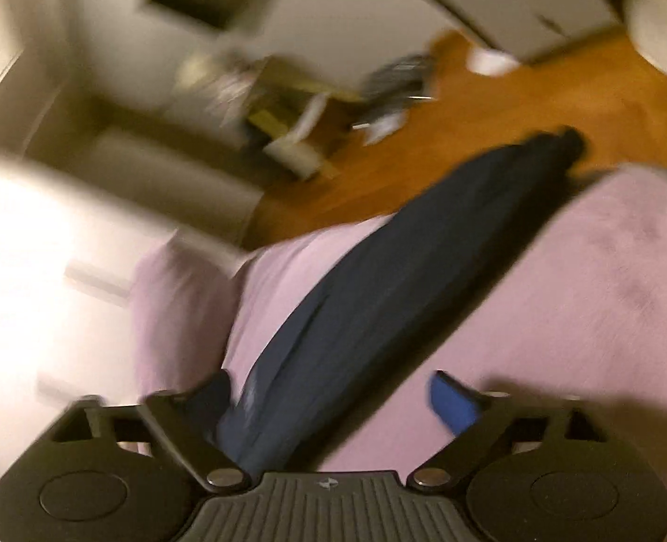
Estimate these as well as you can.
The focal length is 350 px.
Is the point at <375, 3> farther from the camera than the point at <218, 164>? (yes/no)
no
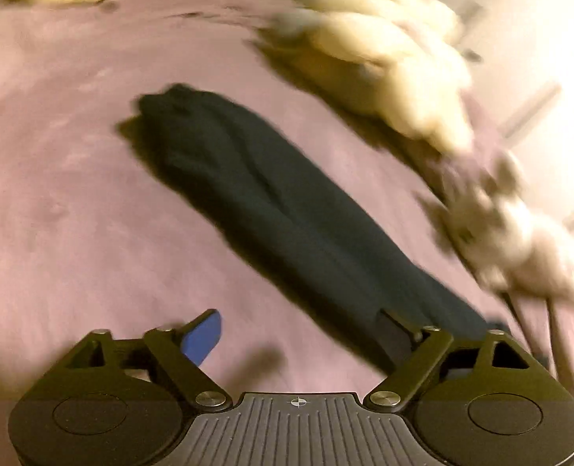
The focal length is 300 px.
Is the point at <277, 147> farther from the camera than the point at <222, 259>? (yes/no)
yes
